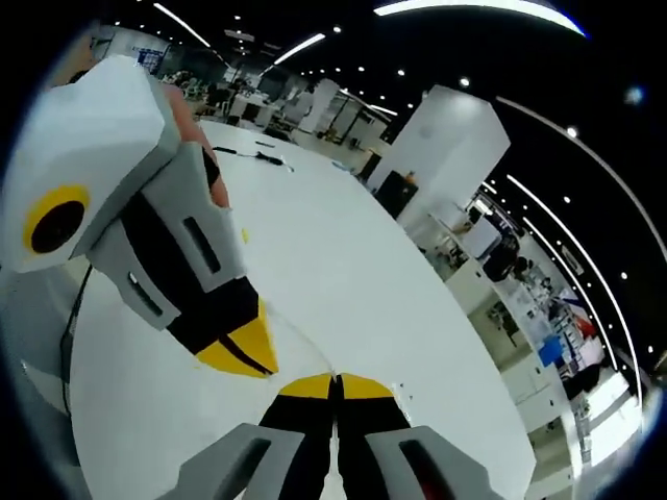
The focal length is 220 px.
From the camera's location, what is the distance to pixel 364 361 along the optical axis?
1.339 feet

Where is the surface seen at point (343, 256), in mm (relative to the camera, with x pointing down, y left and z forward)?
(-23, -26, 659)

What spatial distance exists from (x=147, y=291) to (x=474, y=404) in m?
0.739

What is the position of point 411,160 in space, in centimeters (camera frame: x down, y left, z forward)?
(-132.1, -97.2, 246.4)

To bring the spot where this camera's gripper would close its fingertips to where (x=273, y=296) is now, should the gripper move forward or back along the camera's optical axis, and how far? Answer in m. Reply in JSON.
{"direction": "forward", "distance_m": 0.290}

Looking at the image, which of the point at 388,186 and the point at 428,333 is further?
the point at 388,186

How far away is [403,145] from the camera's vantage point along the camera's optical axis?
2597 mm

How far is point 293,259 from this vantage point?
53.1 cm

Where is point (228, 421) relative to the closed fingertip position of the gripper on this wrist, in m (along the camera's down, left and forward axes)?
(0.154, 0.152, 0.085)

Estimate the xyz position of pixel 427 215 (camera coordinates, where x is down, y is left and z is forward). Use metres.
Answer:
(-0.590, -1.108, 2.415)

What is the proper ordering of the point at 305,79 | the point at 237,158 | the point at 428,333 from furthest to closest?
the point at 305,79 → the point at 237,158 → the point at 428,333

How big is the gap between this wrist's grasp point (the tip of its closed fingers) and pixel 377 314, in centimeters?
43.2

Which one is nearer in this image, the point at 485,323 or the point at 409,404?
the point at 409,404

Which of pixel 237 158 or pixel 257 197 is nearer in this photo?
pixel 257 197

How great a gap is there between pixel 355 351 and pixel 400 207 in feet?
7.486

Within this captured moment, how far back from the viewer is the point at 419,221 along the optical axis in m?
2.473

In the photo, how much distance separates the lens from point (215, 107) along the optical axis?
3.501 meters

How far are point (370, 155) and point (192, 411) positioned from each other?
12.058 ft

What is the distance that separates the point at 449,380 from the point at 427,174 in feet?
7.696

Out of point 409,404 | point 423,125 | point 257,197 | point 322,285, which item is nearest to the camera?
point 409,404

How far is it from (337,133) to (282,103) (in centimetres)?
185.0

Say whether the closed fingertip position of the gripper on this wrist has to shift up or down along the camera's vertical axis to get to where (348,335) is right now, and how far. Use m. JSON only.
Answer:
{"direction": "down", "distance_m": 0.093}

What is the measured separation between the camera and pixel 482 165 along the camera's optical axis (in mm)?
2124

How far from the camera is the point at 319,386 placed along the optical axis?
0.085 m

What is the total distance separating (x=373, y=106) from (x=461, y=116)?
13.409ft

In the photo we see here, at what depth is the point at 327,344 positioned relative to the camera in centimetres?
40.0

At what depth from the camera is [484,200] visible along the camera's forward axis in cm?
414.1
